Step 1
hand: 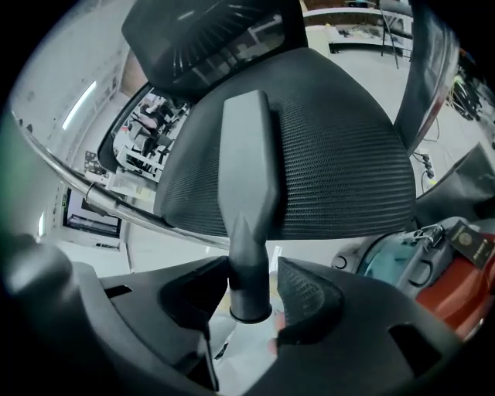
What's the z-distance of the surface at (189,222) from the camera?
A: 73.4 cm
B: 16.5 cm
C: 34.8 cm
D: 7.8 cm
B

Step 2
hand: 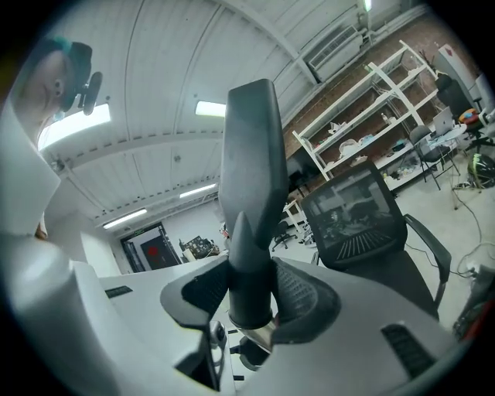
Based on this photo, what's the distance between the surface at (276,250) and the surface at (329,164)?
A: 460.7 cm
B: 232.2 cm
B

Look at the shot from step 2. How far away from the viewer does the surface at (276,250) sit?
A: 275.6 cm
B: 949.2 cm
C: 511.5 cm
A

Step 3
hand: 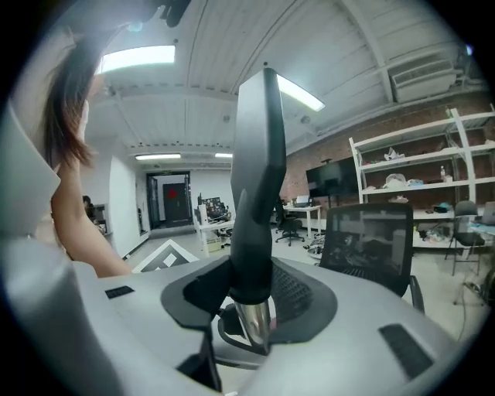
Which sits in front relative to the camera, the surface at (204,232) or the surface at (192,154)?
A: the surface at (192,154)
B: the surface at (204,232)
B

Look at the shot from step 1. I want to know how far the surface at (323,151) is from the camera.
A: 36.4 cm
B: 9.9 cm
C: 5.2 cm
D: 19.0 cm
B

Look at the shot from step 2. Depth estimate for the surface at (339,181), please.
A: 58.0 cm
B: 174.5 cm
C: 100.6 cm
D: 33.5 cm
A

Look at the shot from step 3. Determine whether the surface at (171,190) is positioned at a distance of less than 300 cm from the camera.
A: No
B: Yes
A

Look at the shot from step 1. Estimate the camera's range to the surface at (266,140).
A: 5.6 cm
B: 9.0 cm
B

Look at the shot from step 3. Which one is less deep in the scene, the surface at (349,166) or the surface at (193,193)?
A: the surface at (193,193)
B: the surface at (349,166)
B

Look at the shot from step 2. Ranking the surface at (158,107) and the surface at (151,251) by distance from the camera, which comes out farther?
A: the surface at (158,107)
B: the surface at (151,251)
B

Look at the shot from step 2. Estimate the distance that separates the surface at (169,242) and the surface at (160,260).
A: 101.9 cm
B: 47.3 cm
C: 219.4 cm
A

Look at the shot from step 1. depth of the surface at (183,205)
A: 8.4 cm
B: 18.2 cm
B

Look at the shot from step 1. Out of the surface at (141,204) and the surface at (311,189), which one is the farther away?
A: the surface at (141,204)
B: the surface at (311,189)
A

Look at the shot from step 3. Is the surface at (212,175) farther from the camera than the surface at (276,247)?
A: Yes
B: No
A

